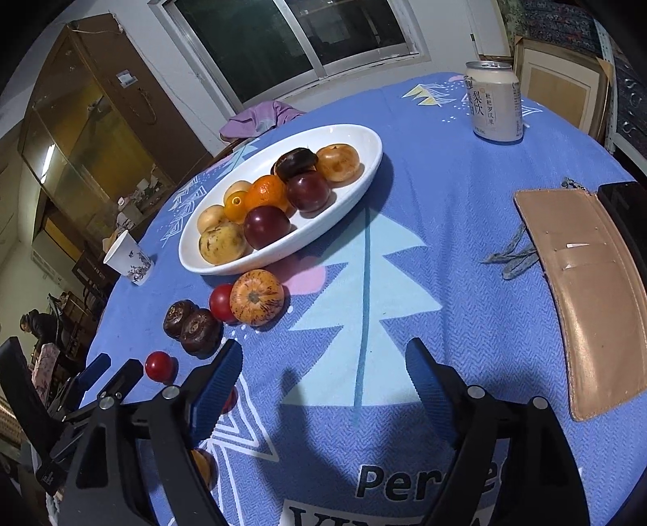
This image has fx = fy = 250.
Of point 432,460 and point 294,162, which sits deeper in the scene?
point 294,162
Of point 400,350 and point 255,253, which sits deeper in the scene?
point 255,253
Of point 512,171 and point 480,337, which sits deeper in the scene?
point 512,171
